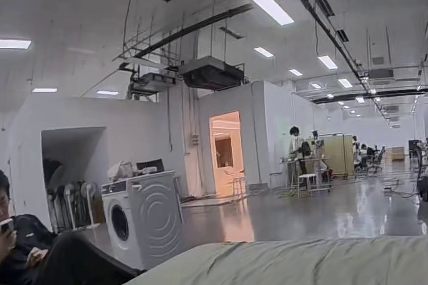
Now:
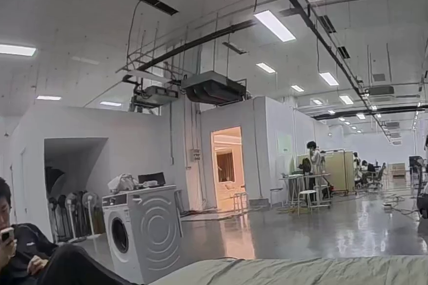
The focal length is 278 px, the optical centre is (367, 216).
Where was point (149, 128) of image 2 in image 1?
[146, 115]
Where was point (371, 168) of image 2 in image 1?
[370, 152]
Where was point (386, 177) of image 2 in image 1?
[385, 161]
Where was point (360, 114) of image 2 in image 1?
[359, 97]
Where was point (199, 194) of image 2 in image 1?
[198, 180]
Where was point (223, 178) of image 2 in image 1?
[222, 164]
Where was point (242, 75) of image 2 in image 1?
[239, 60]
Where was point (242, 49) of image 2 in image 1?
[240, 34]
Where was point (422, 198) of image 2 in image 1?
[423, 181]
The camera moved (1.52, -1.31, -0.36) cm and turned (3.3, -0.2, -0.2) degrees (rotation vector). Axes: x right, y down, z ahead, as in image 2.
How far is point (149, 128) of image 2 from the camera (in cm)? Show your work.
In image 1: (146, 115)
Lens distortion: too large to triangulate
Estimated depth ~ 560.3 cm
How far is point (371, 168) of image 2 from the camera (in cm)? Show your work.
In image 1: (370, 152)
Lens distortion: small
With the camera's turn undone = (370, 152) rotated by (-3.3, 0.2, 0.2) degrees = (371, 169)
Disparity in y = 169 - 168 = 1 px, too small to triangulate
Estimated depth ~ 713.6 cm
